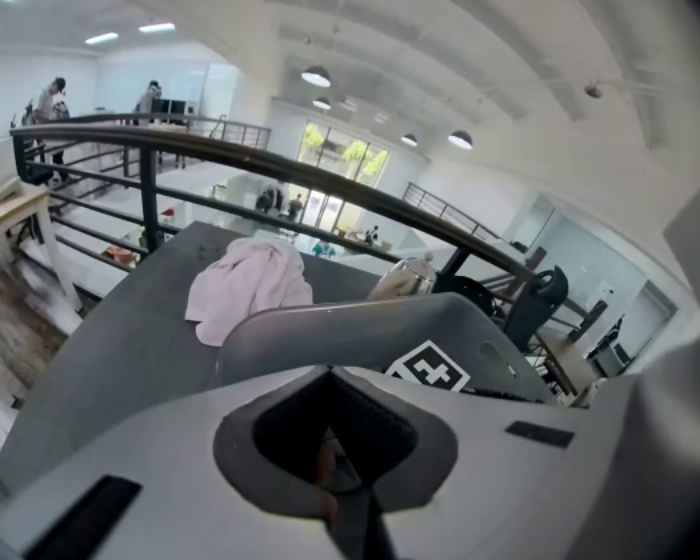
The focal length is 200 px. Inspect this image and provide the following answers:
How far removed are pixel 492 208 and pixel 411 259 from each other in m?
4.974

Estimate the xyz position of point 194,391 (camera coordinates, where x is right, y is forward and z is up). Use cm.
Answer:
(-23.2, 23.4, -17.6)

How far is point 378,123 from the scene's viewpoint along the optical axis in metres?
5.253

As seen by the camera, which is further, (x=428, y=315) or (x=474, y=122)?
(x=474, y=122)

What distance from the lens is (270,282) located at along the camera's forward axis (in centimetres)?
36.6

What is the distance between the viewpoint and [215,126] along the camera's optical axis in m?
2.986

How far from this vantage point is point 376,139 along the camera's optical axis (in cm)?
569.1

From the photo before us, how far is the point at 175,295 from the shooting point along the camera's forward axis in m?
0.334

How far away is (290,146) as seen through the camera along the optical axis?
555.8cm

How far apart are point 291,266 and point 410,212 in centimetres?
52.9

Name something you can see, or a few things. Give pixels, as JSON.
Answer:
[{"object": "black railing", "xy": [150, 150]}]

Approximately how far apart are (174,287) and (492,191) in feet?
18.590

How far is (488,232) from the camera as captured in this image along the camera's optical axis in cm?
399.8

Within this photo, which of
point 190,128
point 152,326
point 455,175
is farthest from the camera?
point 455,175

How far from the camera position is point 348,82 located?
3959 millimetres

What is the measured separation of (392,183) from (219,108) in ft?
18.678

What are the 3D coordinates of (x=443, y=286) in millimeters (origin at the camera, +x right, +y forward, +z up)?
(382, 799, -27)

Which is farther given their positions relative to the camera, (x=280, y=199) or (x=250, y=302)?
(x=280, y=199)
